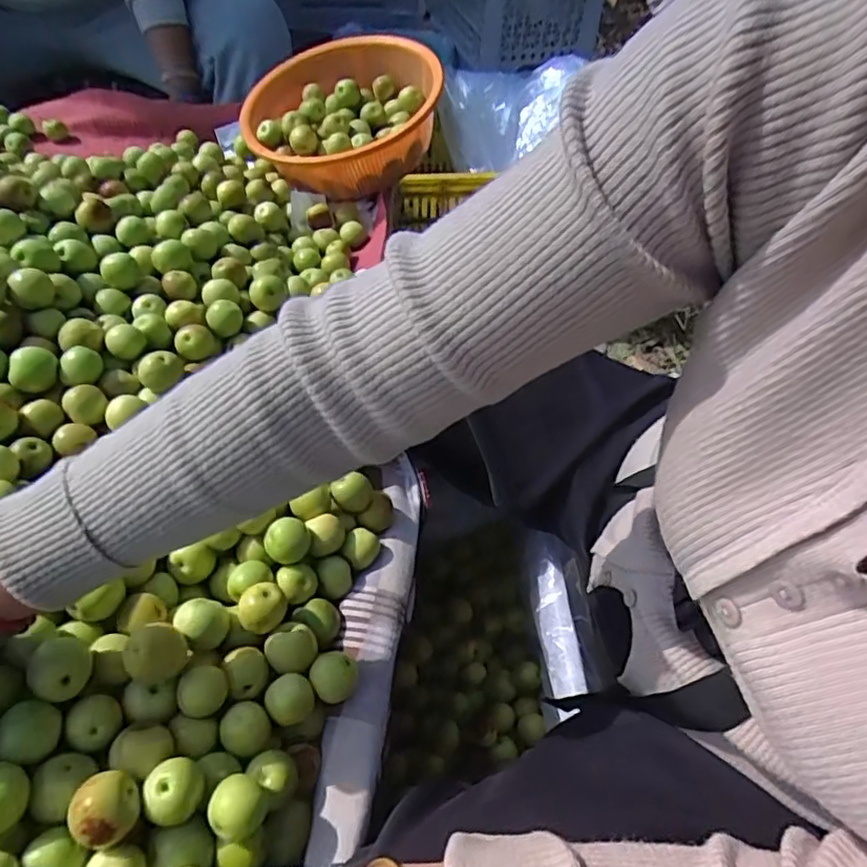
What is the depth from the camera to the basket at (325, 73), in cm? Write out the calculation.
Edge pixels: (239, 118), (434, 117)
Real span parallel to the image plane ≈ 26.1 cm
Apparent span = sqrt((434 - 239)^2 + (118 - 117)^2) = 195 px
Focal length ≈ 600 px
Depth = focal length * real span / apparent span = 600 * 26.1 / 195 = 80.3 cm
